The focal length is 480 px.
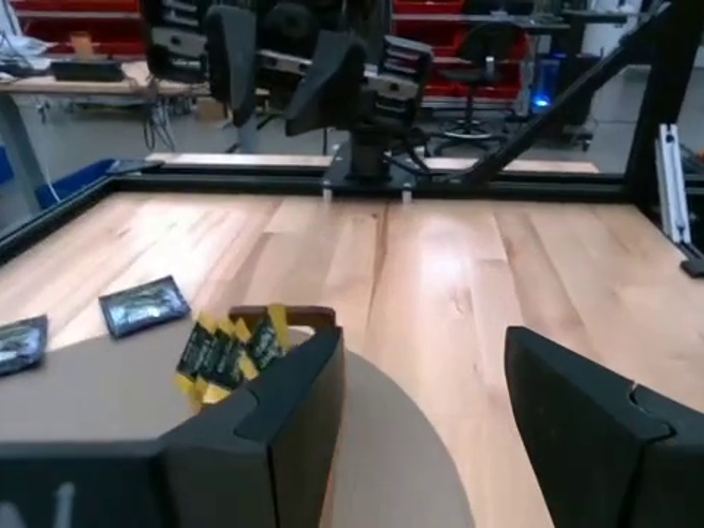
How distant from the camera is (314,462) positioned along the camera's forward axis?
0.264 ft

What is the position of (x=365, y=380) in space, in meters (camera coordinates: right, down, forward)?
(0.011, 0.084, 0.341)

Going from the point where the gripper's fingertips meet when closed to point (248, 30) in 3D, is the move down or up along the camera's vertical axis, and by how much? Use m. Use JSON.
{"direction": "up", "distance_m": 0.156}

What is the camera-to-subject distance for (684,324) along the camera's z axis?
38.1 centimetres

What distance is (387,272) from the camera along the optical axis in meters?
0.47

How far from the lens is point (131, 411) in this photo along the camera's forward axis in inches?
12.74

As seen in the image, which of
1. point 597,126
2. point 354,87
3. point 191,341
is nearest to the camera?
point 191,341

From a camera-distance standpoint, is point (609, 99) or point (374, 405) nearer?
point (374, 405)

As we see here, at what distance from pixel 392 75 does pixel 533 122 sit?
0.34m

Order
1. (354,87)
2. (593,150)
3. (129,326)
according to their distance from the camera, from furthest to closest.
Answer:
(593,150)
(129,326)
(354,87)

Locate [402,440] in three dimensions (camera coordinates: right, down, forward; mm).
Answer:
(32, 110, 292)

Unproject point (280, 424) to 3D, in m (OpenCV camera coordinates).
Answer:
(-0.009, 0.022, 0.065)

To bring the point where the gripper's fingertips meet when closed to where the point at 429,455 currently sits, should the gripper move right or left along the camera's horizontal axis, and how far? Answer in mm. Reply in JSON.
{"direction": "right", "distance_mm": 29}

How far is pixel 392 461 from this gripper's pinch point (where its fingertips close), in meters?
0.20

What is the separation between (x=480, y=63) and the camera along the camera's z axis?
3.35 m

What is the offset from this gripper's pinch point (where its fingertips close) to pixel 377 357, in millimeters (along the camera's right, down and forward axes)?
(3, 51, 254)

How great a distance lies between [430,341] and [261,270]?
0.636ft

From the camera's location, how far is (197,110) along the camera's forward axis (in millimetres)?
3729

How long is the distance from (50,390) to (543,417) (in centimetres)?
36.3

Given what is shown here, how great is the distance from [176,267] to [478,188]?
386mm

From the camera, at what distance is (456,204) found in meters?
0.62

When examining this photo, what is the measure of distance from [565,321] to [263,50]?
313 millimetres

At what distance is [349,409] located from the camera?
0.32 meters

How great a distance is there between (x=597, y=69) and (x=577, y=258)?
0.24 metres

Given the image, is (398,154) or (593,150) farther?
(593,150)

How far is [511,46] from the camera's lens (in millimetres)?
3261

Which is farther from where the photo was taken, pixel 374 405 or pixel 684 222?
pixel 684 222
